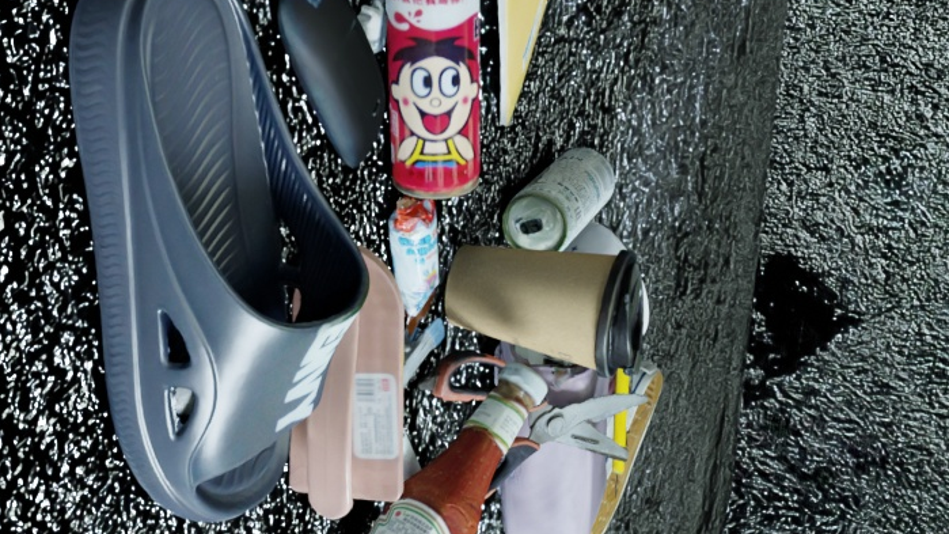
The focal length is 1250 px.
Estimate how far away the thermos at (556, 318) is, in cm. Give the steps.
Edge pixels: (443, 304), (644, 312)
Physical size across the line of sight ≈ 14.5 cm
Apparent size = √((644 - 443)² + (312 - 304)²) = 201 px
Depth = focal length · physical size / apparent size = 1250 · 14.5 / 201 = 90.2 cm
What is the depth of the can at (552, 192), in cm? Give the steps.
Edge pixels: (604, 156), (514, 247)
Physical size across the line of sight ≈ 10.7 cm
Apparent size = √((604 - 514)² + (247 - 156)²) = 128 px
Depth = focal length · physical size / apparent size = 1250 · 10.7 / 128 = 104.5 cm
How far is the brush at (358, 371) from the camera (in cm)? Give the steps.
Edge pixels: (362, 249), (362, 499)
Physical size across the line of sight ≈ 13.4 cm
Apparent size = 499 - 249 = 250 px
Depth = focal length · physical size / apparent size = 1250 · 13.4 / 250 = 67.0 cm
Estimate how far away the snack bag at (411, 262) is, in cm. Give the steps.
Edge pixels: (406, 196), (411, 327)
Physical size across the line of sight ≈ 8.3 cm
Apparent size = √((411 - 406)² + (327 - 196)²) = 131 px
Depth = focal length · physical size / apparent size = 1250 · 8.3 / 131 = 79.2 cm
